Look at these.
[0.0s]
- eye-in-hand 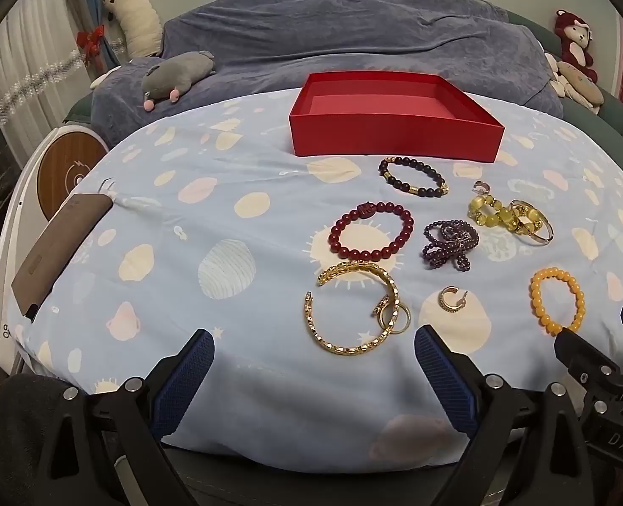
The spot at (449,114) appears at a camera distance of 33 centimetres.
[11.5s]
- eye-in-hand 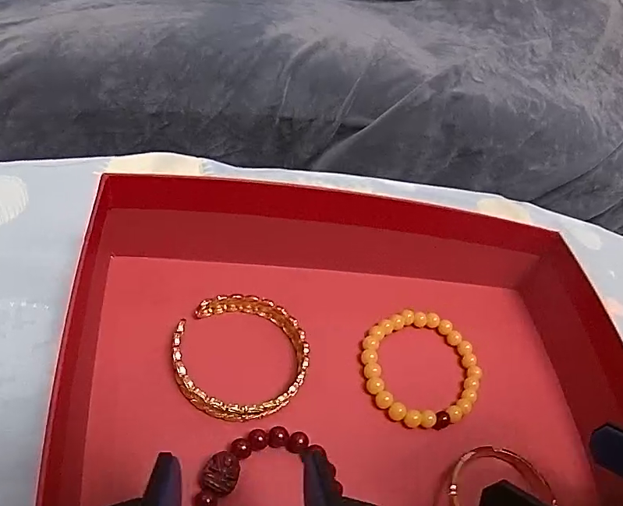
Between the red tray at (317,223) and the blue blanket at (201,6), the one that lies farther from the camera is the blue blanket.
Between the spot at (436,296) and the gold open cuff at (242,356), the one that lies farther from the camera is the spot at (436,296).
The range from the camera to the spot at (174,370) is 17 centimetres.
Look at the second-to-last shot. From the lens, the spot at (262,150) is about 28 centimetres away.
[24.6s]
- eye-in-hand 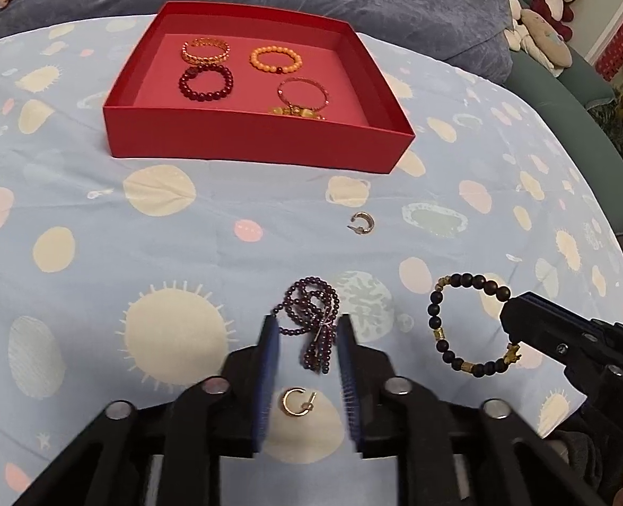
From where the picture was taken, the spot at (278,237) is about 22 centimetres away.
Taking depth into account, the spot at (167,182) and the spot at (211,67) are 17 centimetres apart.
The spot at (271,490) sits 14 centimetres from the camera.
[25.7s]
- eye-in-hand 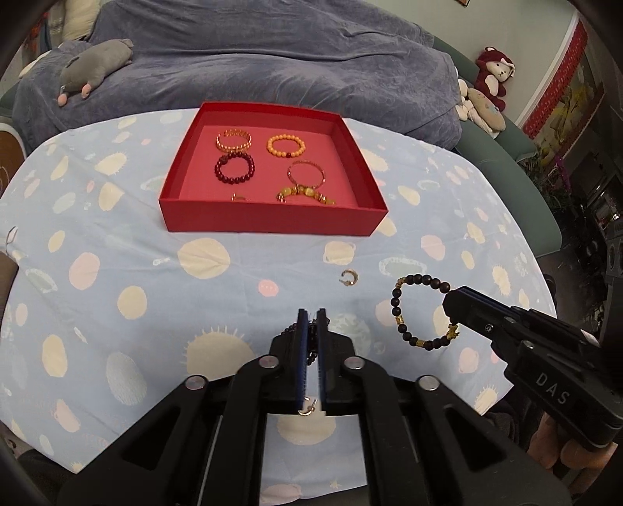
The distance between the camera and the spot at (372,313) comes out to 24 centimetres.
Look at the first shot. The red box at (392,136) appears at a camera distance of 24 centimetres.
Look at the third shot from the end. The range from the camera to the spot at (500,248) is 25 centimetres.
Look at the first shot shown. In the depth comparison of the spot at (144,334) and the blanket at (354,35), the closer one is the spot at (144,334).
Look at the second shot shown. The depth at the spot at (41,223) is 22 centimetres.
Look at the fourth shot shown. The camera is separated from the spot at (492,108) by 115 centimetres.
